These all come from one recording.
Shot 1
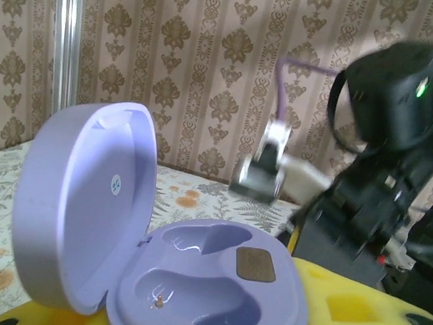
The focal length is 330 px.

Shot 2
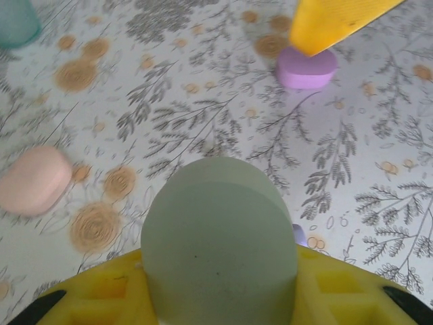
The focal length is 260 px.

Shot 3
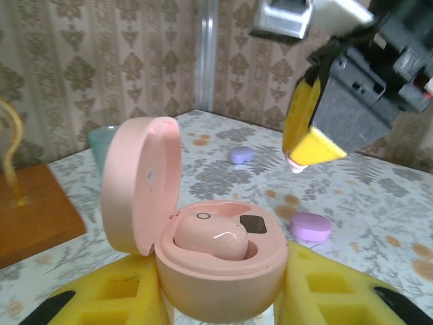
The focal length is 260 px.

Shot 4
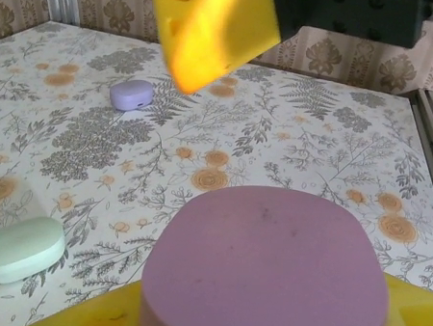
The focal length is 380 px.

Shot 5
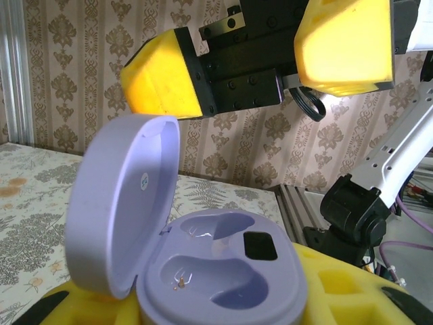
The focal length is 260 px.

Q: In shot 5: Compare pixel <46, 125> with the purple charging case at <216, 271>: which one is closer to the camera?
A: The purple charging case at <216, 271>
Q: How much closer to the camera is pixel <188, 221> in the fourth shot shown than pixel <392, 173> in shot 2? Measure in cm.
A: 15.6 cm
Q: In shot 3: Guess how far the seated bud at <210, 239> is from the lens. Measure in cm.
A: 7.0 cm
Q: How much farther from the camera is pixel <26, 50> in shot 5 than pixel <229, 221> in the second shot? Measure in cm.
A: 59.2 cm
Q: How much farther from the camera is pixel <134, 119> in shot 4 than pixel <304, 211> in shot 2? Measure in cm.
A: 28.1 cm
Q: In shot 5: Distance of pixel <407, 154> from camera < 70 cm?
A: Yes
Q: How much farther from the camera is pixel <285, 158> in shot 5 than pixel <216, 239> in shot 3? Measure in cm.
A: 64.0 cm
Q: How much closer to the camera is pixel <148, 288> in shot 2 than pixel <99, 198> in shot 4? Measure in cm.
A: 31.1 cm
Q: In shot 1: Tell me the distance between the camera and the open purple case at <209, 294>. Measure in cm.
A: 6.7 cm
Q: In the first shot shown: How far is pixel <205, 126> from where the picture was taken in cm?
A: 76.3 cm
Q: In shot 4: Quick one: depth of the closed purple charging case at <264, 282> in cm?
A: 5.6 cm
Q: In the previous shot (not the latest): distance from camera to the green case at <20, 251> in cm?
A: 29.1 cm
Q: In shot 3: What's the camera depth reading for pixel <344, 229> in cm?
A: 41.6 cm
